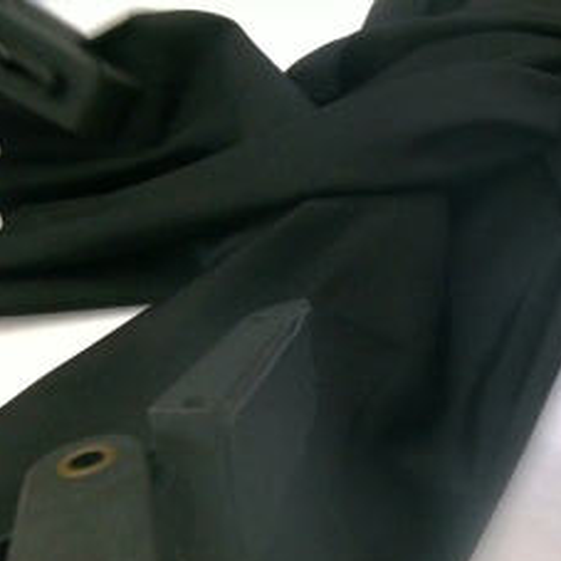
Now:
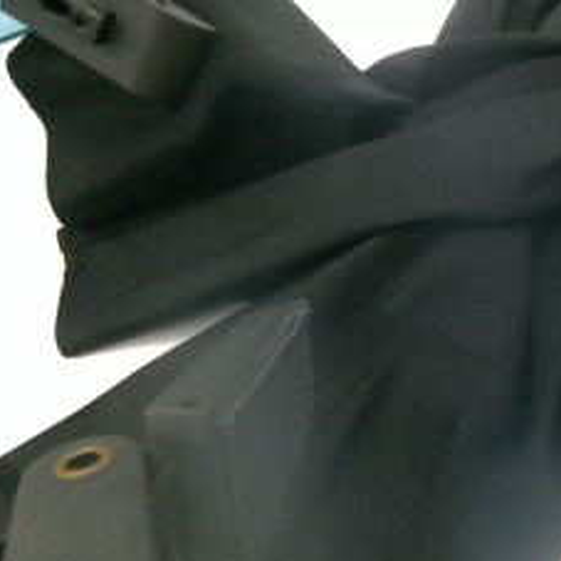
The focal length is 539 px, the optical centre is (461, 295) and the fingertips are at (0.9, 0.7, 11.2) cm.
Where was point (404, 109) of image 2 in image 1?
[321, 104]
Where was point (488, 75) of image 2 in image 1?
[403, 57]
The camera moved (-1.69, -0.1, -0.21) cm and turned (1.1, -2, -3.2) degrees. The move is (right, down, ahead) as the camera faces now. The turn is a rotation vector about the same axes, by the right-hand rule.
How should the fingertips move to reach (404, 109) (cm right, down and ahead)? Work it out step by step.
Same point in image 1: (321, 104)
Lens distortion: small
With the camera's turn undone = (321, 104) rotated by (-1.1, 2, 3.2) degrees = (352, 110)
Disparity in x = 352 − 404 = -52 px
Pixels from centre = 352 − 461 = -109 px
Depth = (focal length × move right − pixels from centre × move ahead) ÷ disparity = (539 × (-1.69) − (-109) × (-0.21)) ÷ (-52) = (-910.91 − 22.89) ÷ (-52) = -933.8 ÷ (-52) = 18.0 cm
Right of the camera = (x − centre x) × depth ÷ focal length = (404 − 461) × 18.0 ÷ 539 = -1.9 cm
Down from the camera = (y − centre y) × depth ÷ focal length = (109 − 295) × 18.0 ÷ 539 = -6.2 cm
From the fingertips = (right, down, depth) − fingertips = (-1.9, -6.2, 18.0) − (0.9, 0.7, 11.2) = (-2.8, -6.9, 6.8) cm
Between the fingers? no
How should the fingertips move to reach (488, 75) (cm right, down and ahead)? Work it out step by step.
Same point in image 1: (403, 57)
Lens distortion: small
With the camera's turn undone = (403, 57) rotated by (-1.1, 2, 3.2) degrees = (435, 68)
Disparity in x = 435 − 488 = -53 px
Pixels from centre = 435 − 461 = -26 px
Depth = (focal length × move right − pixels from centre × move ahead) ÷ disparity = (539 × (-1.69) − (-26) × (-0.21)) ÷ (-53) = (-910.91 − 5.46) ÷ (-53) = -916.37 ÷ (-53) = 17.3 cm
Right of the camera = (x − centre x) × depth ÷ focal length = (488 − 461) × 17.3 ÷ 539 = 0.9 cm
Down from the camera = (y − centre y) × depth ÷ focal length = (75 − 295) × 17.3 ÷ 539 = -7.1 cm
From the fingertips = (right, down, depth) − fingertips = (0.9, -7.1, 17.3) − (0.9, 0.7, 11.2) = (0.0, -7.8, 6.1) cm
Between the fingers? no
